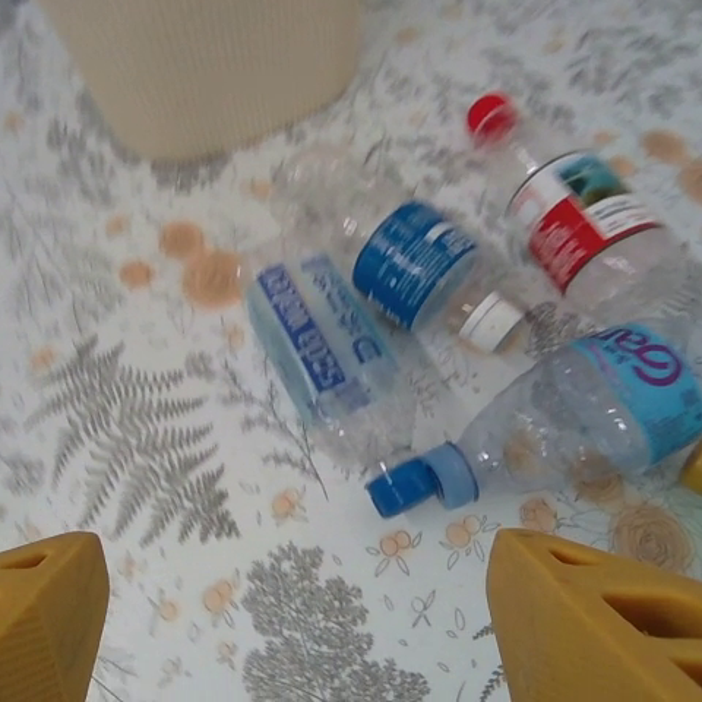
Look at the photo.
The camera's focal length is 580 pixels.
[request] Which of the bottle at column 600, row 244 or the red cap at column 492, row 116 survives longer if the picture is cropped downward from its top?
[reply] The bottle
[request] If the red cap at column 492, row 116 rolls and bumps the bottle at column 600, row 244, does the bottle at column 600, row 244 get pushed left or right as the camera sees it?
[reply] Right
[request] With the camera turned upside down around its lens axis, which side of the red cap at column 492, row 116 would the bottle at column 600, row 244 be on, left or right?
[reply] Left
